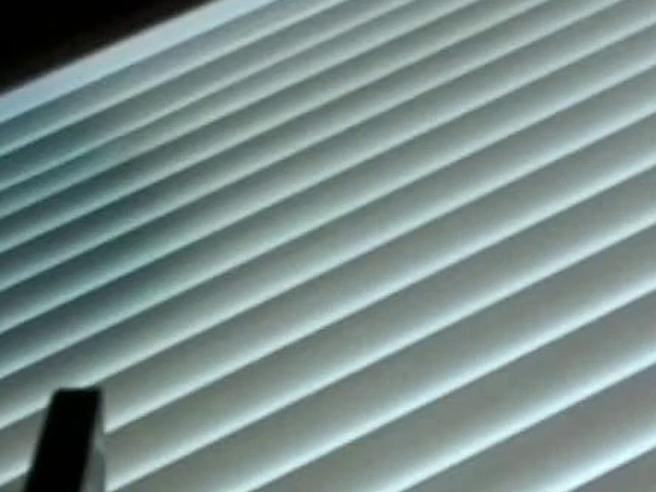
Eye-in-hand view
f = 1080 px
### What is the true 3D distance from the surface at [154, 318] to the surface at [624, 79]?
21.1 cm

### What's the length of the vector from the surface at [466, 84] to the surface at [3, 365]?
22.5 cm

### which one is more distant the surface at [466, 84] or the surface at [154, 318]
The surface at [466, 84]

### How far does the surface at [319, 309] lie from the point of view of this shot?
38.8 cm

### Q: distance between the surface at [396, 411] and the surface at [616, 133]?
15.4 cm

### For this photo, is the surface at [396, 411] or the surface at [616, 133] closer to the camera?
The surface at [396, 411]

